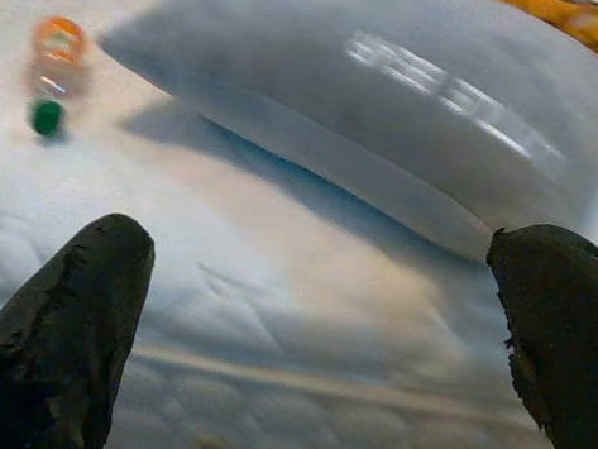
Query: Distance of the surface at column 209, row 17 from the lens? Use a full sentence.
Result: The scene depth at the surface at column 209, row 17 is 39.7 cm.
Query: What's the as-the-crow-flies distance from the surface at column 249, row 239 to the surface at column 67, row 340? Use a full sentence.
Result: The vector from the surface at column 249, row 239 to the surface at column 67, row 340 has a length of 34.4 cm.
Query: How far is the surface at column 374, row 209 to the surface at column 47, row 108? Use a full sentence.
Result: Measured point to point, the surface at column 374, row 209 and the surface at column 47, row 108 are 30.4 cm apart.
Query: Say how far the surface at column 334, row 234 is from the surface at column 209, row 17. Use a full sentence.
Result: The distance separating the surface at column 334, row 234 and the surface at column 209, row 17 is roughly 19.7 cm.
